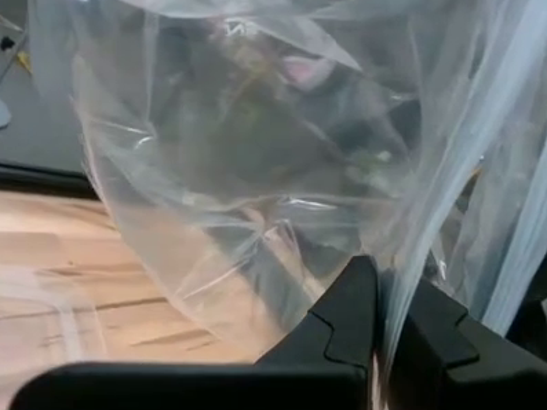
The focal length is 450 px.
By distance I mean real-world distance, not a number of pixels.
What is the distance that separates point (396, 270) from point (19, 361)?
31.5 cm

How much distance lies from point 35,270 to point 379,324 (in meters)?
0.38

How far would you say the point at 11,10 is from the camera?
301.4 cm

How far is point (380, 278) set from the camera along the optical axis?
87mm

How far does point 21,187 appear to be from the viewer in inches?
17.99

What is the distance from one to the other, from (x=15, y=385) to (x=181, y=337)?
0.505 ft

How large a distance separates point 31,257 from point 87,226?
0.09 metres

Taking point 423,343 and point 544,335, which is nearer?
point 423,343

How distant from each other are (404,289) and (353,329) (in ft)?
0.06

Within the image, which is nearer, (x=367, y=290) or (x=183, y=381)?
(x=183, y=381)

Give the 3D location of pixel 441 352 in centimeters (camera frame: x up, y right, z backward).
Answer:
(-2.0, 2.3, -5.9)

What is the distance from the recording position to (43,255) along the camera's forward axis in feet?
1.33

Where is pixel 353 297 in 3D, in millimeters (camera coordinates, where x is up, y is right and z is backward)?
(-16, 14, -78)

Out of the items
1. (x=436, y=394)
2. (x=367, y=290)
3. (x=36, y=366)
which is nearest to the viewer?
(x=436, y=394)

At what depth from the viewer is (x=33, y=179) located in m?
0.46

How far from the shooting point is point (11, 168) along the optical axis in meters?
0.45

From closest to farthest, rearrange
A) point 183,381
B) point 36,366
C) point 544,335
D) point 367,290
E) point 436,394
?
point 183,381 → point 436,394 → point 367,290 → point 544,335 → point 36,366

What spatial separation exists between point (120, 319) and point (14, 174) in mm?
175

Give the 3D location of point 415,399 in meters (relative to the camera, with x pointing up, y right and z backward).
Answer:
(-0.030, 0.022, -0.066)

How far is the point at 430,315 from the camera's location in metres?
0.07

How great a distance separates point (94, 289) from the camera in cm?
41.3

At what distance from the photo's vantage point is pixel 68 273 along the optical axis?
0.41m
